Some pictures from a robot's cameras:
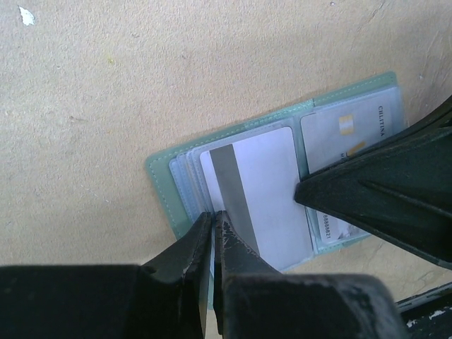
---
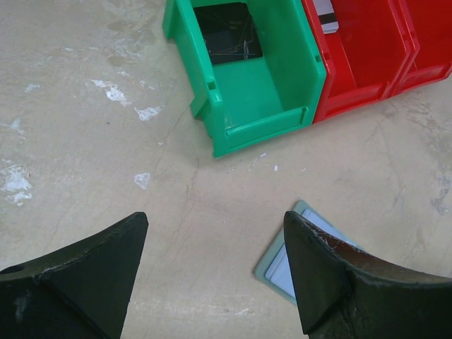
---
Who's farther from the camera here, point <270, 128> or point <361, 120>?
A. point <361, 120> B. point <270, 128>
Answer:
A. point <361, 120>
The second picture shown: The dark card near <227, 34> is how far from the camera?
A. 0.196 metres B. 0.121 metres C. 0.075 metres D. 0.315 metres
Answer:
D. 0.315 metres
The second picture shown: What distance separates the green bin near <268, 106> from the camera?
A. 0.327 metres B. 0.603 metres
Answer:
A. 0.327 metres
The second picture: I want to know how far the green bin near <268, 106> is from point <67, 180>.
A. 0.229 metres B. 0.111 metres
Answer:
A. 0.229 metres
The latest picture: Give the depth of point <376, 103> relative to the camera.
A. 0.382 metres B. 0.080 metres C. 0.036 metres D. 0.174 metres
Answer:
A. 0.382 metres
